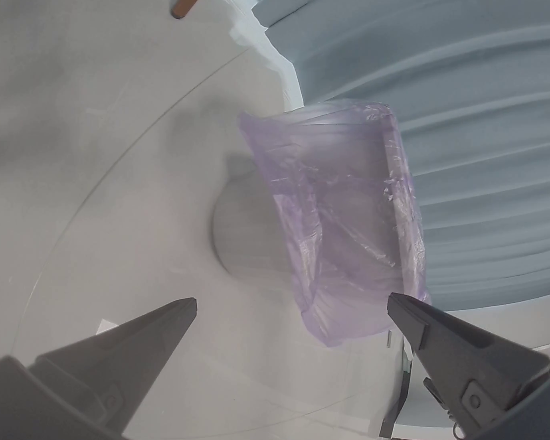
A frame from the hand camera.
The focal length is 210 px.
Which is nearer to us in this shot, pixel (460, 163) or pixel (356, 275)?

Pixel (356, 275).

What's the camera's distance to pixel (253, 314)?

323 mm.

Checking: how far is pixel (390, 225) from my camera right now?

118 mm.

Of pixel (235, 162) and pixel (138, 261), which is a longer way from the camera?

Pixel (235, 162).

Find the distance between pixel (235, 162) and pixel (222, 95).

121 mm.

